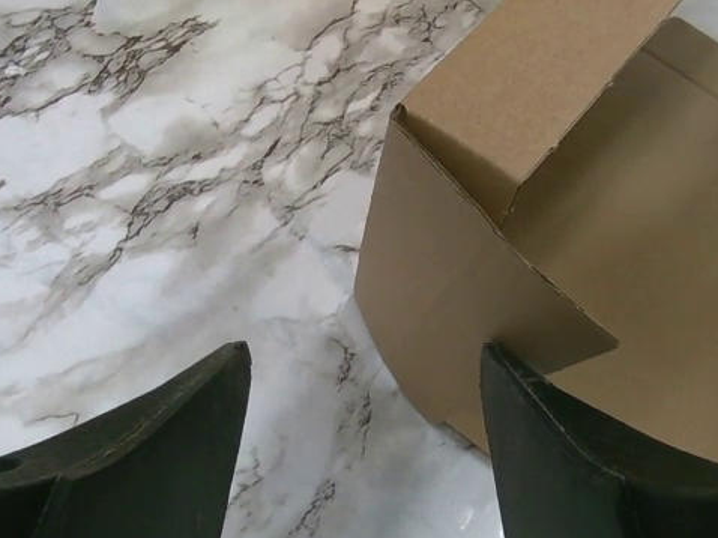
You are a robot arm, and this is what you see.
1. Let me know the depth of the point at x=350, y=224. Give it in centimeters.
Looks like 25.8 cm.
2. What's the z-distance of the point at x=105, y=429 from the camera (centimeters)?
Around 9.2 cm.
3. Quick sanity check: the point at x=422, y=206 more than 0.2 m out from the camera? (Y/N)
N.
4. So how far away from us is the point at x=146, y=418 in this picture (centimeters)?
About 9.6 cm.
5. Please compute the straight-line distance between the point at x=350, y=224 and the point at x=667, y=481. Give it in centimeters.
It comes to 20.3 cm.
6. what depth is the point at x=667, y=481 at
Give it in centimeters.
The point at x=667, y=481 sits about 6.3 cm away.
